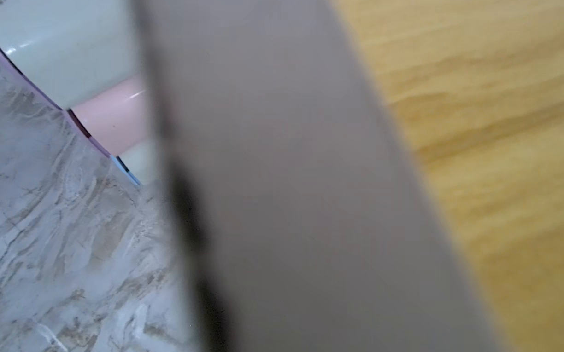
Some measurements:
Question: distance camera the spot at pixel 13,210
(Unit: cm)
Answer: I'd say 36.9 cm.

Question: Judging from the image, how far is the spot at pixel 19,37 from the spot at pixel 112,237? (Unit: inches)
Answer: Estimated: 9.2 in.

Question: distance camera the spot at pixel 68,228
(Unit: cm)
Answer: 36.5 cm, roughly.

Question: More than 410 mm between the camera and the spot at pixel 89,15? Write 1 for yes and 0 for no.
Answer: 0

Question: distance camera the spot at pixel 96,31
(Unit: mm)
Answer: Somewhere near 192 mm.

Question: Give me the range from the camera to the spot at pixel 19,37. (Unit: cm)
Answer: Roughly 17.9 cm.

